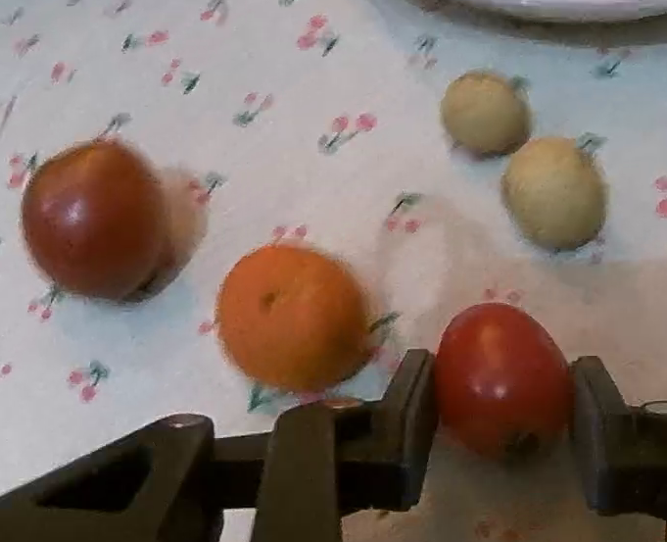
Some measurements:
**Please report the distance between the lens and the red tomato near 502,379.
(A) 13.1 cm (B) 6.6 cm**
(A)

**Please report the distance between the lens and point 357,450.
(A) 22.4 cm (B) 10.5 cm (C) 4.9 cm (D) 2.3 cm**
(B)

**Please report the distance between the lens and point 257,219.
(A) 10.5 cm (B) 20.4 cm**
(B)

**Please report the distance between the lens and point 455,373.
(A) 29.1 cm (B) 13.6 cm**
(B)

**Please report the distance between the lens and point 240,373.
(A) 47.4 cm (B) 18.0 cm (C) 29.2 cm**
(B)

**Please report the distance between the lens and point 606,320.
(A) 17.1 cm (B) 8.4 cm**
(A)

